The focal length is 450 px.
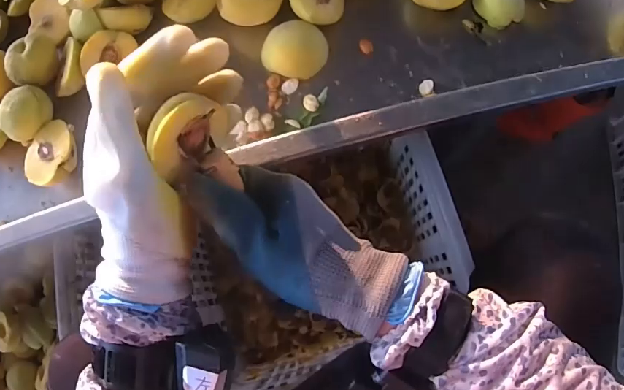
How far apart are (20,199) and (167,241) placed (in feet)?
0.84

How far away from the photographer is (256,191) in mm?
270

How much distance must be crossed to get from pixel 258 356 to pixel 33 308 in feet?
1.16

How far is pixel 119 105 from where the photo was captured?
21.5 cm

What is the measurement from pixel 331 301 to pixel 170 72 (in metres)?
0.17

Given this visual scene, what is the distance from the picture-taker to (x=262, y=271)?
0.26 metres

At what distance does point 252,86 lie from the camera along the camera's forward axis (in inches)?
15.84

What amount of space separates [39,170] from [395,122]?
315 millimetres

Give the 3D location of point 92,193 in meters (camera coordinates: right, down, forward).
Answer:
(-0.120, -0.002, 0.226)

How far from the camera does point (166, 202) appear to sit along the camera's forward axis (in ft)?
0.81

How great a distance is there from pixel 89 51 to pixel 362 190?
1.382 feet

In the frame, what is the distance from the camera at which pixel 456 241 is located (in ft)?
1.60

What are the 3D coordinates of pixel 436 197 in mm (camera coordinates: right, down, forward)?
(145, 2, 510)

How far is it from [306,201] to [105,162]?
0.390 ft

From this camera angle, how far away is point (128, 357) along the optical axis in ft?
0.80

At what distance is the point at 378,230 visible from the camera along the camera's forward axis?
64.7 centimetres

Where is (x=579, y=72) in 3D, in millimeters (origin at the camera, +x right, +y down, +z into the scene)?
(236, -109, 331)

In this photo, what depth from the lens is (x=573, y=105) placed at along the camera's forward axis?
0.60 m
